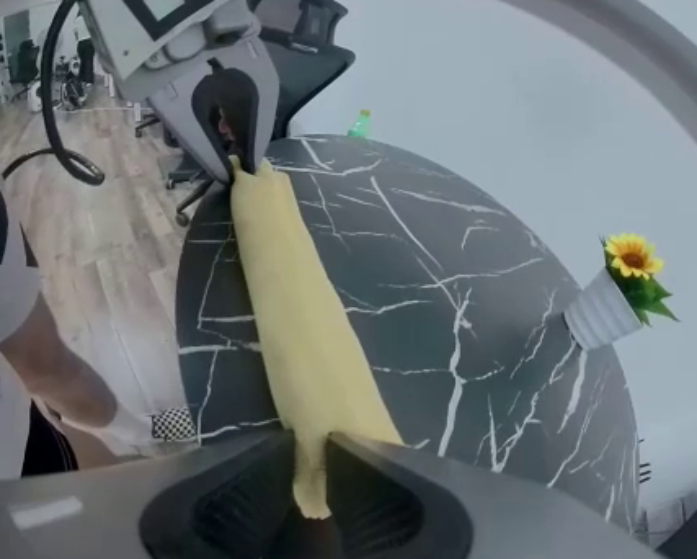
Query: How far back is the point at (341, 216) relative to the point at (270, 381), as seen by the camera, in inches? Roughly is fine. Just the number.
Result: 5
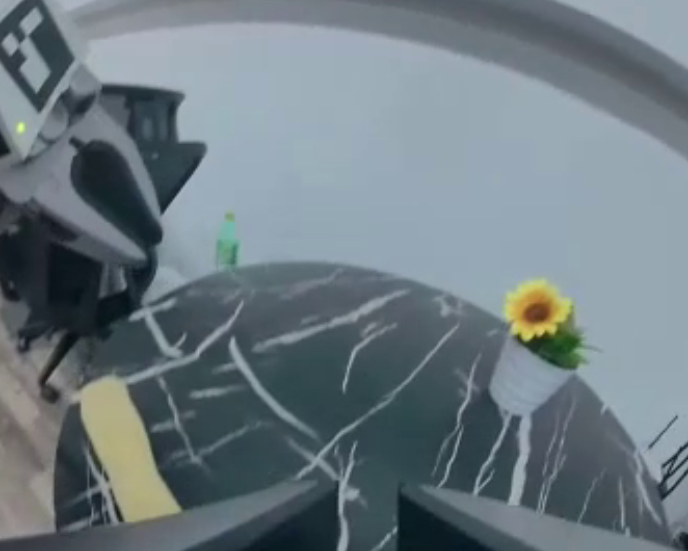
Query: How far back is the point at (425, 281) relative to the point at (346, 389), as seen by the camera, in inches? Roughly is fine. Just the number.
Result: 25
